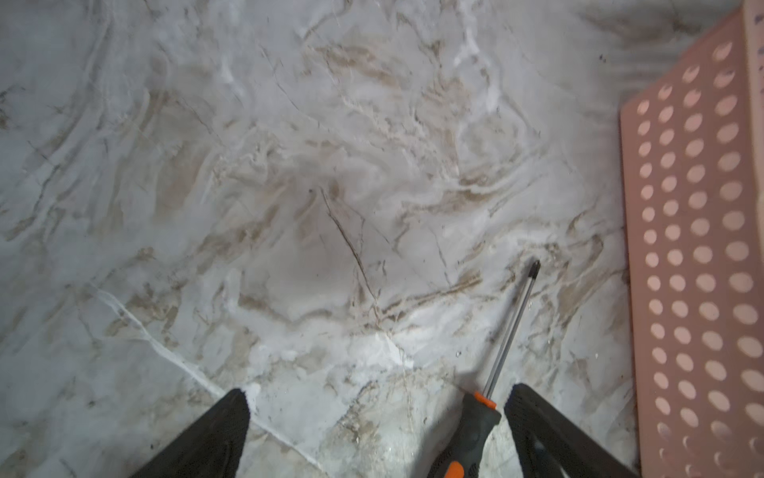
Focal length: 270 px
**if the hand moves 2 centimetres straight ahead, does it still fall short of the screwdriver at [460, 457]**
Yes.

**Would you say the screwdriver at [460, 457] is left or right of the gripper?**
right

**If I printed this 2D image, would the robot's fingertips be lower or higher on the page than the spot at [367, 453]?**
Higher.

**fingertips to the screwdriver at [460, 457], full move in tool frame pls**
5.2 centimetres right; 9.5 centimetres down; 3.2 centimetres forward.

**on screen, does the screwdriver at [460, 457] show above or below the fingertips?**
Below.

